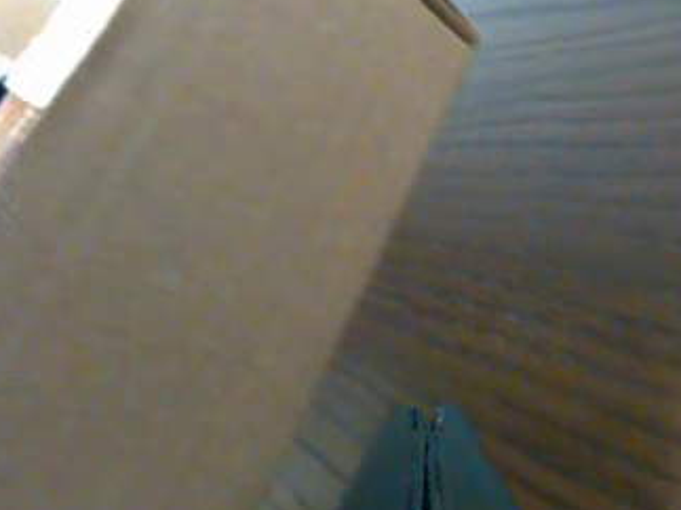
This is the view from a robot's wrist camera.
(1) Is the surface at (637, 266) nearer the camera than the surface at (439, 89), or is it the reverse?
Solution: surface at (439, 89)
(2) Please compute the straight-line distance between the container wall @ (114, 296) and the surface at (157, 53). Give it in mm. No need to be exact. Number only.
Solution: 23
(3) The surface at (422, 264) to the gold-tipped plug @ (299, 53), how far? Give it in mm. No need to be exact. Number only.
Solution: gold-tipped plug not visible
